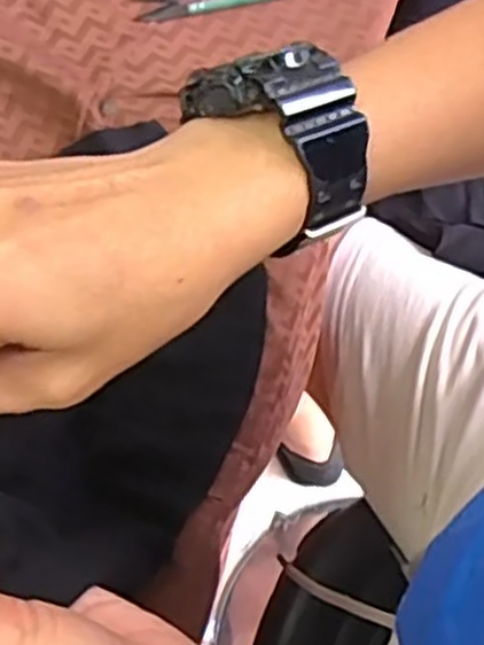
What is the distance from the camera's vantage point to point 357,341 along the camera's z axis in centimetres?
57.9

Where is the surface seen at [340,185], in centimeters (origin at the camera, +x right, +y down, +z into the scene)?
(3.1, -4.3, 26.1)

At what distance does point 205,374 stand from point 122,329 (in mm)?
208

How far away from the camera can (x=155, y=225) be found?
0.785 ft

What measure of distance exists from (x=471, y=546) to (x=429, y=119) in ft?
0.826

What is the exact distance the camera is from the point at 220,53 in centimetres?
52.4

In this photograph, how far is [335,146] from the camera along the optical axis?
0.254 metres

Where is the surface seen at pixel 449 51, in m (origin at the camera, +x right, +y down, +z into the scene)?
(0.071, -0.094, 0.284)

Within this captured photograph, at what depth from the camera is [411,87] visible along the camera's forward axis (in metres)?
0.275

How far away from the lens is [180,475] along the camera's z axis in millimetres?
428

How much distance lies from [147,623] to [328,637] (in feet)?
1.070

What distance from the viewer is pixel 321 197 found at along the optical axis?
0.259 meters

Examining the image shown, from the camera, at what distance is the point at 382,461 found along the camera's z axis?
1.874 ft

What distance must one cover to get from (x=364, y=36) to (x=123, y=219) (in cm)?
35.1

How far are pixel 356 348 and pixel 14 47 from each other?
29.6 cm

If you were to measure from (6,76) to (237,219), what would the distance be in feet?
1.039

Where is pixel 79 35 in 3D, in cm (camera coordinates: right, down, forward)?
(-10.3, -18.2, 52.2)

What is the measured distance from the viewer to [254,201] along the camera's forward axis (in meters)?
0.248
